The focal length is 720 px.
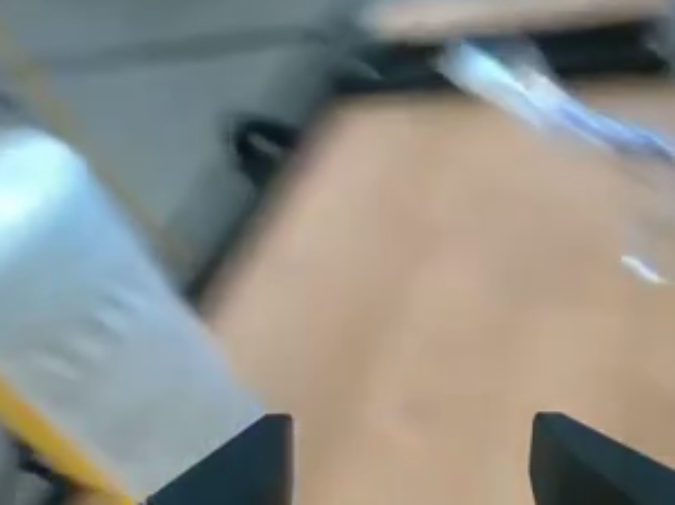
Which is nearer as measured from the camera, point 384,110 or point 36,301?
point 36,301

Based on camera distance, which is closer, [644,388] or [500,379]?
[644,388]

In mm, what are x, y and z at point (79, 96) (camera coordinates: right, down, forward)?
(-1172, -702, 3340)

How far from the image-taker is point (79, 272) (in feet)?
0.979

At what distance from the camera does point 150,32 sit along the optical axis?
3597 mm

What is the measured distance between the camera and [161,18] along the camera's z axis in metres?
3.674

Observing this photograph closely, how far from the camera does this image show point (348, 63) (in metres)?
0.711

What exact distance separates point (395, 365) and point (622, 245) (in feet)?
0.528

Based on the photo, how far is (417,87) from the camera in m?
0.651

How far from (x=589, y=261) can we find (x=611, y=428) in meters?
0.123

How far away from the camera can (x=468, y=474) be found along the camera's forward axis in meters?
0.372

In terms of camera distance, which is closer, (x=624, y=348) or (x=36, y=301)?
(x=36, y=301)

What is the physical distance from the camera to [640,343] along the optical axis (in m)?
0.395

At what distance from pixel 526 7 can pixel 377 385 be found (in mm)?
432

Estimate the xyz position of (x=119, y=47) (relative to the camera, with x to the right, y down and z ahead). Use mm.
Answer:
(-1061, -990, 3601)

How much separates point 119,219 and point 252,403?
14.5 centimetres

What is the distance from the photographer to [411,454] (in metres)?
0.393

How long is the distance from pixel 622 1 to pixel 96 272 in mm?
538

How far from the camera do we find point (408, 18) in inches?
30.13

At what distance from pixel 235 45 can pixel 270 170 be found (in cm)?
264.9

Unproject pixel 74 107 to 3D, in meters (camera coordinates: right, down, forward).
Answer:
(-1.166, -0.637, 3.265)

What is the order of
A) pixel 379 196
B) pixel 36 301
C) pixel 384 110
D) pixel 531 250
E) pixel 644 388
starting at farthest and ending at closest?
pixel 384 110 > pixel 379 196 > pixel 531 250 > pixel 644 388 > pixel 36 301

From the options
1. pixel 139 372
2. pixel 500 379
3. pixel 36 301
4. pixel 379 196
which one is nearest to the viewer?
pixel 36 301
